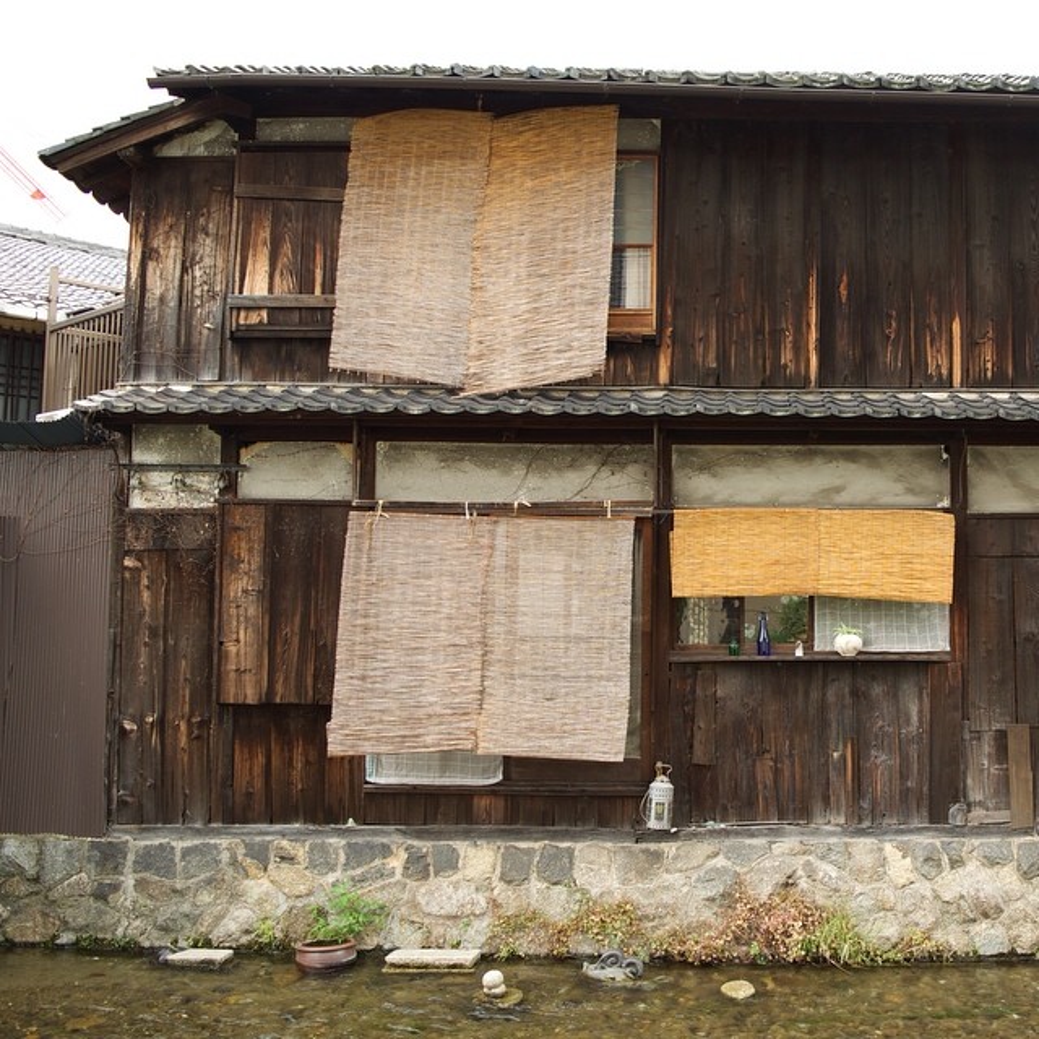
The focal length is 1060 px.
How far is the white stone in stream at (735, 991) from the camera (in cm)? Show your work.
Edges: (720, 991), (755, 989)
Actual span ≈ 26.1 cm
Span in the image = √((755 − 720)² + (991 − 989)²) = 35 px
Depth = focal length × actual span ÷ span in the image = 1060 × 26.1 ÷ 35 = 790.5 cm
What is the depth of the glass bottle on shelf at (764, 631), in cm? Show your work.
Edges: (763, 612), (763, 657)
Actual span ≈ 39.1 cm
Span in the image = 657 − 612 = 45 px
Depth = focal length × actual span ÷ span in the image = 1060 × 39.1 ÷ 45 = 921.0 cm
